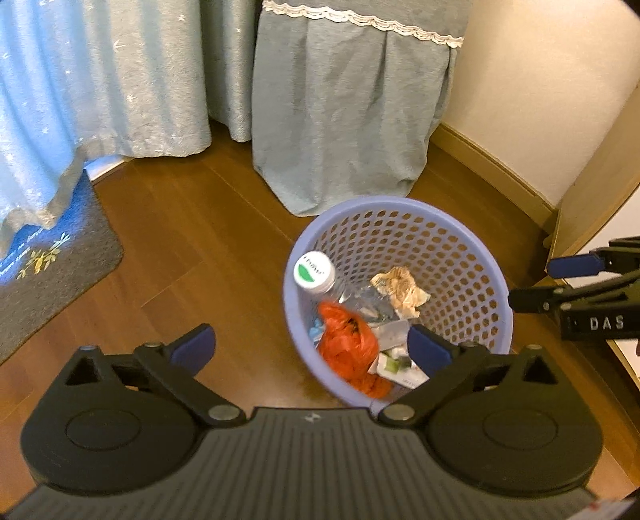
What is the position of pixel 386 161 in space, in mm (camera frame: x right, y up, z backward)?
(124, 175, -495)

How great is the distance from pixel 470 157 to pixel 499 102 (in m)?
0.19

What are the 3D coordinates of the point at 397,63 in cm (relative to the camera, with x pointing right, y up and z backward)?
(12.1, 29.1, -35.9)

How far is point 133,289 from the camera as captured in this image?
1.513 ft

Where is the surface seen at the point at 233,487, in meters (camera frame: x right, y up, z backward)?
(-0.014, -0.039, -0.039)

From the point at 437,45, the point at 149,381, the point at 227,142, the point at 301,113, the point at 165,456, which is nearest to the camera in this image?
the point at 165,456

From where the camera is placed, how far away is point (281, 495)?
38 millimetres

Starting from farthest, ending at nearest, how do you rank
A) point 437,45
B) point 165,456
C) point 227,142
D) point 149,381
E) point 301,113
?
point 227,142, point 301,113, point 437,45, point 149,381, point 165,456

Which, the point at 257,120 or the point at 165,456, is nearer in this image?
the point at 165,456

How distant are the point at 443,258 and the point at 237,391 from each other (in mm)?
340

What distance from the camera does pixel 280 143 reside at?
52.5cm

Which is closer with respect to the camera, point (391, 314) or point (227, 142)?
point (391, 314)

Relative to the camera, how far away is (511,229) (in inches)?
25.40

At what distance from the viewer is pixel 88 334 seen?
400mm

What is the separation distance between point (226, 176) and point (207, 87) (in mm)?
245

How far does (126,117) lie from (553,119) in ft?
3.19

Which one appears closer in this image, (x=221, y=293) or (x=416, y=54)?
(x=416, y=54)

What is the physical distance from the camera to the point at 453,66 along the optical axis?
0.38 meters

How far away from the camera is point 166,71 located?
0.44 m

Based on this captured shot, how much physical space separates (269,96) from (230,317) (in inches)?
15.26

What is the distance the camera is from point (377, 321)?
1.089 feet

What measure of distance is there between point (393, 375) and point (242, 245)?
0.34 metres

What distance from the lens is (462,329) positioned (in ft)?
1.07
